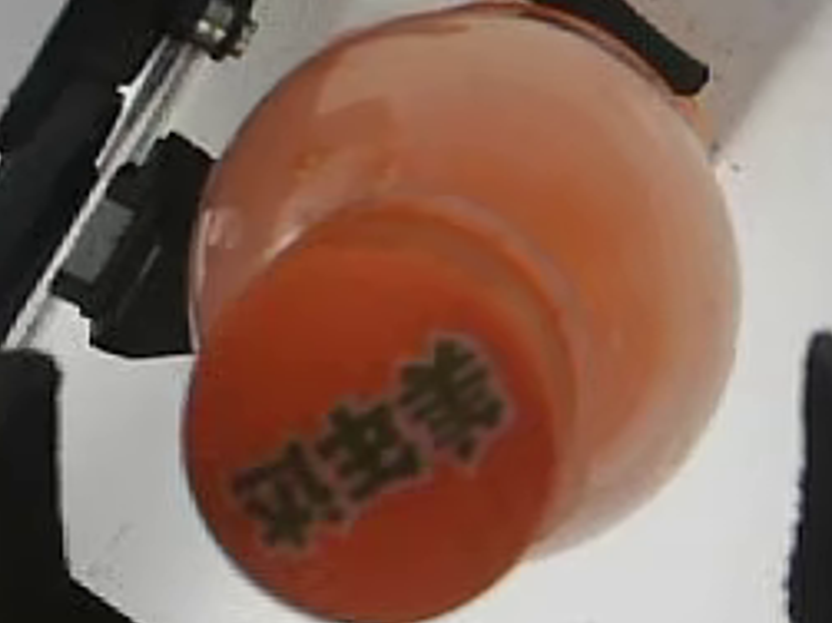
How wide does the orange cap measure? A rough figure will do. Tell me briefly. Somewhere near 3 centimetres.
